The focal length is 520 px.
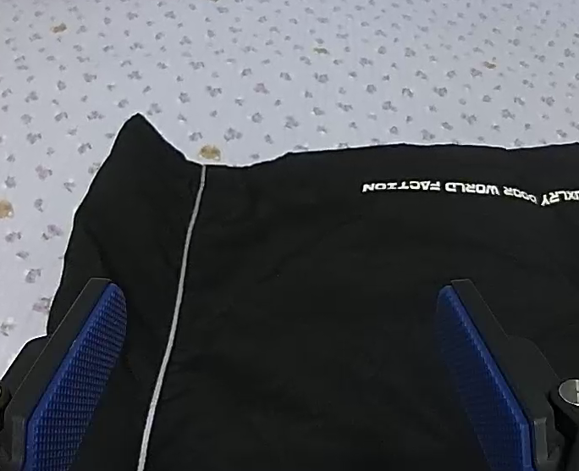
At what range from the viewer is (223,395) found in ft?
0.81

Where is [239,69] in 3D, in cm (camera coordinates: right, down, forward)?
(-5.7, -18.8, 57.6)

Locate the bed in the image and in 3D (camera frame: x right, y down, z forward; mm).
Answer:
[297, 42], at (10, -240, 625)

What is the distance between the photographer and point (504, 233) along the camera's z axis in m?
0.30

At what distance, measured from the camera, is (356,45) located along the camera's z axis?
0.63m

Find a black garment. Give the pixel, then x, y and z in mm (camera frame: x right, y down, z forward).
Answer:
[382,330], at (48, 50, 267)

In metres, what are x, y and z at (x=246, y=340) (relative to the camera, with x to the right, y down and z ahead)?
(-0.022, 0.056, 0.275)

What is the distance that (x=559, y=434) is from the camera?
0.231 ft

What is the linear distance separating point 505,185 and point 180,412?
0.818 ft

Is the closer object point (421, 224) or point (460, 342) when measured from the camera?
point (460, 342)

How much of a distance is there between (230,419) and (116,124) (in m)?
0.36

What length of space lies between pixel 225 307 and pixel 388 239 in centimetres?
10.1

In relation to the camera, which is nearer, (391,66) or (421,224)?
(421,224)

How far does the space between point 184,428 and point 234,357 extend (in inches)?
1.98

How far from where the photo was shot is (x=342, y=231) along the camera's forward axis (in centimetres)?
31.0

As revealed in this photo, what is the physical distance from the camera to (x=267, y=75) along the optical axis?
0.57 metres

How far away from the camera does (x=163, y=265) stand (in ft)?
1.02

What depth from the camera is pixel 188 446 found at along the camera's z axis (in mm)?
223
